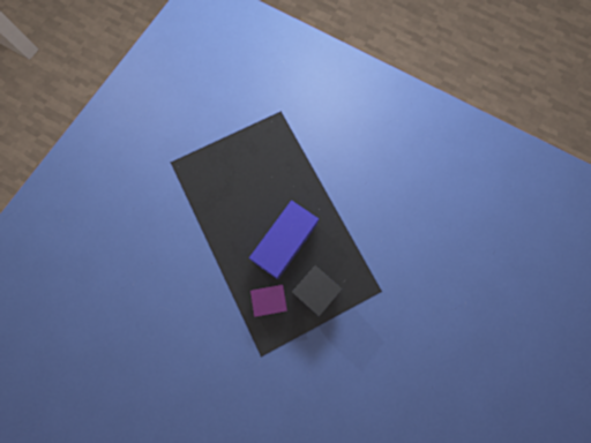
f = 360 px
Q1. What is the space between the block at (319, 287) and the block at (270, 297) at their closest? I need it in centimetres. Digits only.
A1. 1.2

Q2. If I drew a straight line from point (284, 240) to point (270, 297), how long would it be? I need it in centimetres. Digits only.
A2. 8.6

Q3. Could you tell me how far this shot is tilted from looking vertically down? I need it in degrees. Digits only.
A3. 13

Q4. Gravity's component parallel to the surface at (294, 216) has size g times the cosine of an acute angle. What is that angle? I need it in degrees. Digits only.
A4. 90

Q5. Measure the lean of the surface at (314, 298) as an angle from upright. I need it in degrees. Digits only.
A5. 90

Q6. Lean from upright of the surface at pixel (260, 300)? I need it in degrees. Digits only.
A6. 90

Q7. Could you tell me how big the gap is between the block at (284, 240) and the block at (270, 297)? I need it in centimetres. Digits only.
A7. 1.1

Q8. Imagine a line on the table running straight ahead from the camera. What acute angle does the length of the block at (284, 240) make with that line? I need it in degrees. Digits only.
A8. 34

